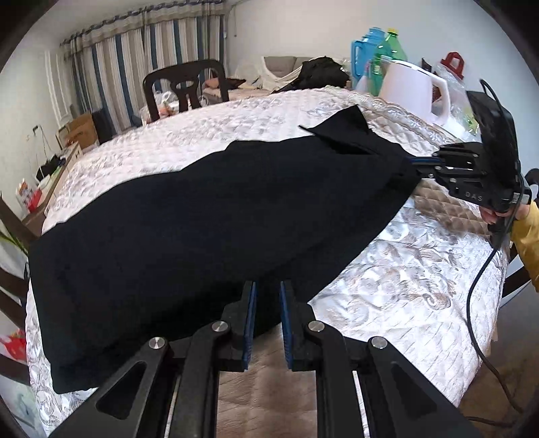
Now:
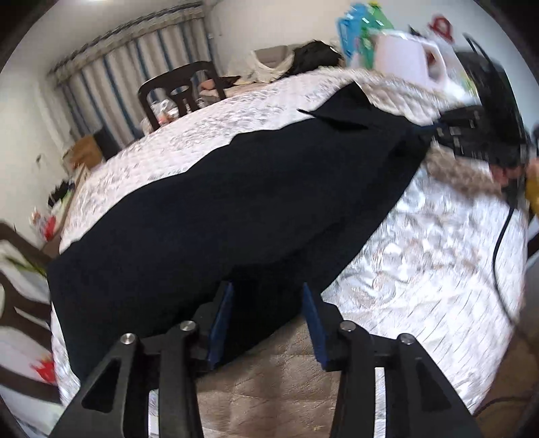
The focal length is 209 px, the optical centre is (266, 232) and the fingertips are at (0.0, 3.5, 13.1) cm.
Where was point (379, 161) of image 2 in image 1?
[372, 187]
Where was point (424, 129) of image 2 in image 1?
[418, 160]
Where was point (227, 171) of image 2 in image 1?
[225, 176]
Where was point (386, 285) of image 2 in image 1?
[360, 309]
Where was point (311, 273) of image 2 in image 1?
[298, 285]
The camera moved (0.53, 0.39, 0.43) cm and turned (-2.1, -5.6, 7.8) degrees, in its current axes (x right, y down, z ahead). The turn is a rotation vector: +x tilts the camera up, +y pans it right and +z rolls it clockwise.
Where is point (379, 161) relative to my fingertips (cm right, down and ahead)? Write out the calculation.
Match in image 1: (372, 187)
Lens distortion: too large to triangulate
Estimated depth ≈ 17.8 cm
Right of the camera ≈ 11.3 cm
Down from the camera ≈ -7.1 cm
Offset = (right, down, depth) - fingertips = (11.3, -7.1, 17.8) - (0.0, 3.5, 13.1) = (11.3, -10.6, 4.7) cm
Would the fingertips close on that exact spot? no
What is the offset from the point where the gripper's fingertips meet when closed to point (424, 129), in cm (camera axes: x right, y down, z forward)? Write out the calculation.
Match in image 1: (418, 160)
Lens distortion: too large to triangulate
Estimated depth ≈ 15.4 cm
Right of the camera ≈ 16.9 cm
Down from the camera ≈ -11.1 cm
Offset = (right, down, depth) - fingertips = (16.9, -11.1, 15.4) - (0.0, 3.5, 13.1) = (16.9, -14.6, 2.3) cm
Would the fingertips close on that exact spot? no
